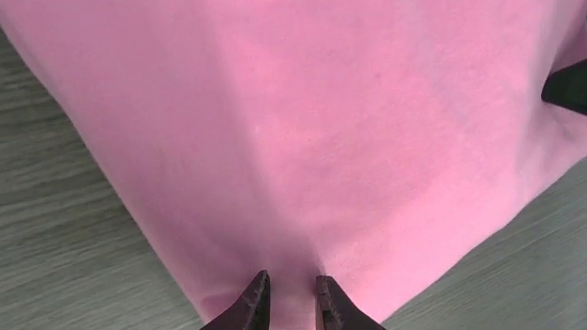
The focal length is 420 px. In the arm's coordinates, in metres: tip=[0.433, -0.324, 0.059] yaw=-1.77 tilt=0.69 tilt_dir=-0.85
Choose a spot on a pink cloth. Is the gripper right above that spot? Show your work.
Pink cloth: pixel (299, 124)
Spot straight below the gripper: (269, 255)
Error right in the picture: about 0.013 m
Error up in the picture: about 0.051 m
Picture right, in the arm's axes = (cos(yaw), sin(yaw)) = (cos(-1.77), sin(-1.77)) = (-0.198, -0.980)
Picture up, in the arm's axes = (-sin(yaw), cos(yaw)) = (0.980, -0.198)
Move = error right * picture right + error up * picture up = 0.013 * (-0.198, -0.980) + 0.051 * (0.980, -0.198) = (0.047, -0.023) m
New position = tip + move = (0.433, -0.324) + (0.047, -0.023) = (0.480, -0.347) m
Length of the move = sqrt(0.047^2 + (-0.023)^2) = 0.052 m
Lined up (within 0.02 m)? 0.052 >= 0.02, so no
